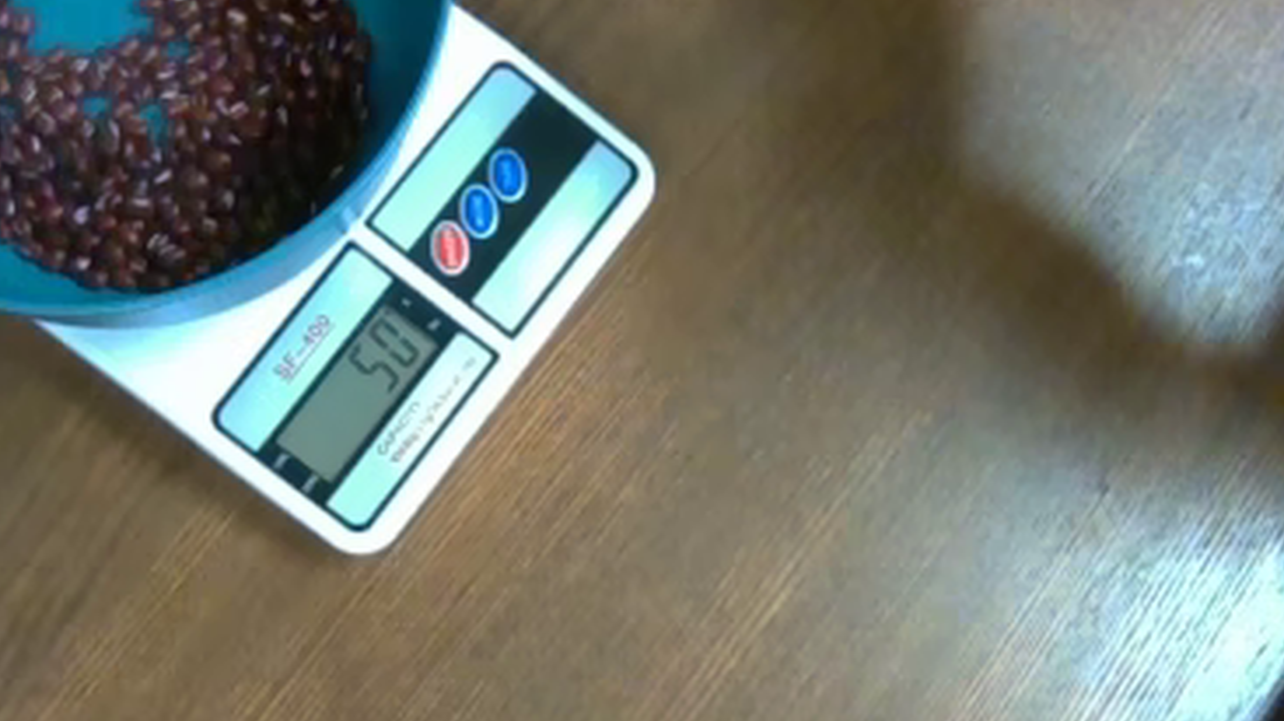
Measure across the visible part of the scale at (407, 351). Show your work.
Actual size: about 15.4 cm
Opposite edges: (206, 453), (516, 47)
Apparent size = sqrt((516 - 206)^2 + (453 - 47)^2) = 511 px
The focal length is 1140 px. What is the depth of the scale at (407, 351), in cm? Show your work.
Distance from the camera = focal length * actual size / apparent size = 1140 * 15.4 / 511 = 34.4 cm
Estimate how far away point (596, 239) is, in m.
0.34
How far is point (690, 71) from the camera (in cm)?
37.0
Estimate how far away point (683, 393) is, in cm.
35.3
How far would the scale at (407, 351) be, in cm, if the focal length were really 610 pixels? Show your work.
Distance from the camera = focal length * actual size / apparent size = 610 * 15.4 / 511 = 18.4 cm
